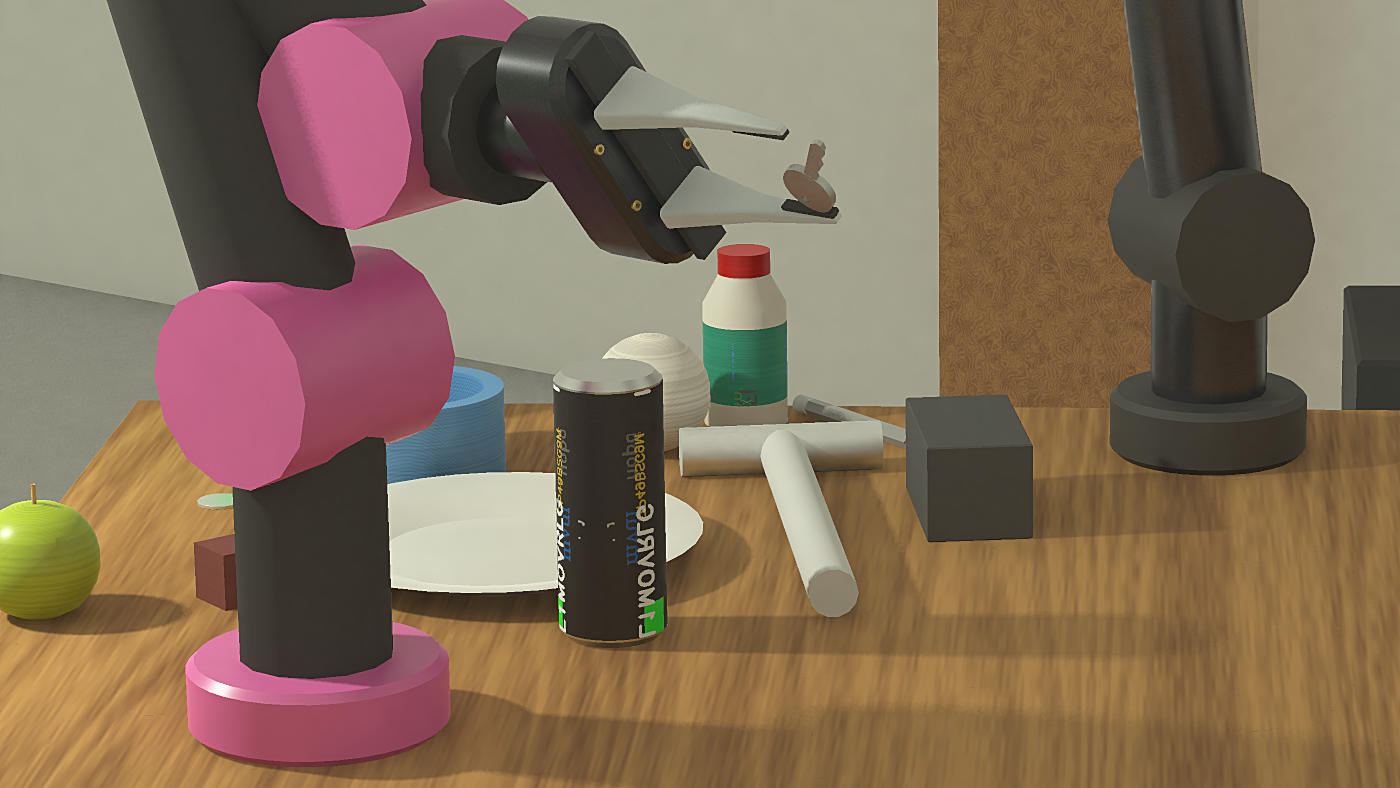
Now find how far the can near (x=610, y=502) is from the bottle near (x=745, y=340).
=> Roughly 0.40 meters.
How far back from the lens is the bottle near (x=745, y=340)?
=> Roughly 2.65 meters.
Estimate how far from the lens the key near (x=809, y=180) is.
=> Roughly 1.94 meters.
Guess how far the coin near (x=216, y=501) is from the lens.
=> Roughly 2.54 meters.
